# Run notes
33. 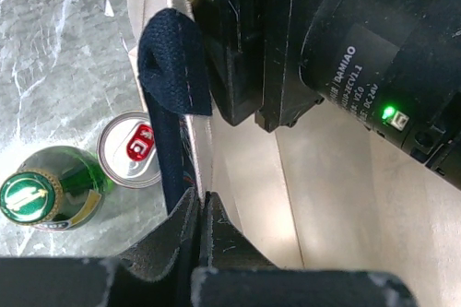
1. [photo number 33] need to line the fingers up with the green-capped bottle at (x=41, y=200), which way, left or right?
left
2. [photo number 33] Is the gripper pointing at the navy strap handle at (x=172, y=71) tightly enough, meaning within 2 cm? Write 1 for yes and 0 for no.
0
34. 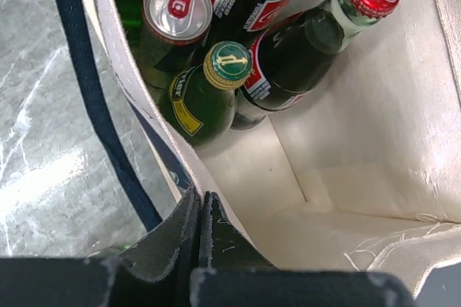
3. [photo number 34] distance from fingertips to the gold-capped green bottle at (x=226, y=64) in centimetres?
9.5
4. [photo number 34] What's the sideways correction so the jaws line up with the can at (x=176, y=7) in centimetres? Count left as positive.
2.8
